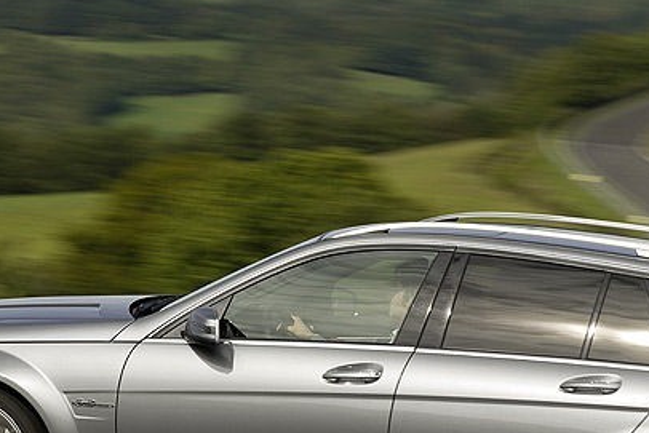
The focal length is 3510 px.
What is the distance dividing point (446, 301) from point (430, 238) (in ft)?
1.40

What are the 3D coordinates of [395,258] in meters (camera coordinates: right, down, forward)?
(0.31, 0.18, 15.29)

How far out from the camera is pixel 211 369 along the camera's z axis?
1508 cm

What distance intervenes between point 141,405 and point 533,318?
176 centimetres

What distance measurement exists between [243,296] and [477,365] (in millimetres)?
1299

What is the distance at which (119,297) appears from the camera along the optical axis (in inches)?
683

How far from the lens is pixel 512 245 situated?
1512cm

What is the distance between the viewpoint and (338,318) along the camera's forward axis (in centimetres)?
1511

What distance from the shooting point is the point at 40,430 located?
15.4 m

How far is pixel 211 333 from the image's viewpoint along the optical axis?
49.0 feet

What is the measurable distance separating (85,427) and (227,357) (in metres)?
0.72

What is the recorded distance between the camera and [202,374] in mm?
15089

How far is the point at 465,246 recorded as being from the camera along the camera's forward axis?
597 inches

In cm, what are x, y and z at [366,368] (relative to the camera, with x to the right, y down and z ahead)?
(18, 64, 1473)

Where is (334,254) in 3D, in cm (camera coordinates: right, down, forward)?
(5, 17, 1537)

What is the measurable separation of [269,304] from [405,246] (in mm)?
644

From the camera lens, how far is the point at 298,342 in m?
15.0

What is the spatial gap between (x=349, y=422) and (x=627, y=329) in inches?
48.3
